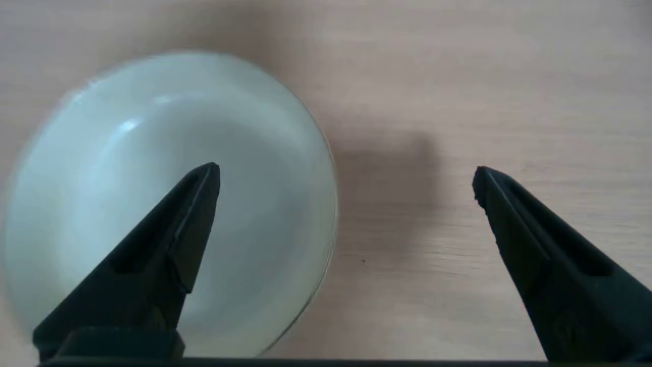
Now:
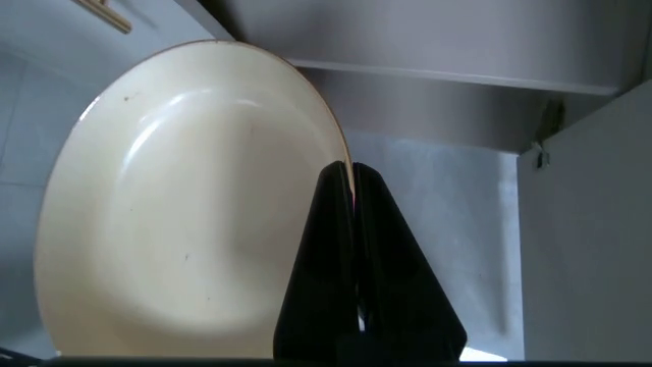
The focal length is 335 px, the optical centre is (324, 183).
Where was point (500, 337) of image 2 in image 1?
out of view
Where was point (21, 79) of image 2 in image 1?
out of view
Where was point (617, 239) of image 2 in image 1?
out of view
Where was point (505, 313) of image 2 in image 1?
out of view
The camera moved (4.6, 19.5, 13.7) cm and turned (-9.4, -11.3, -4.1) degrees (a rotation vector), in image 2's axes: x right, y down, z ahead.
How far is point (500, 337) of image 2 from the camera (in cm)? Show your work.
Same point in image 1: out of view, so can't triangulate
Depth ≈ 63.8 cm
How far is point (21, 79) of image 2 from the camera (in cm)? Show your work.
Same point in image 1: out of view, so can't triangulate
Depth ≈ 53.9 cm
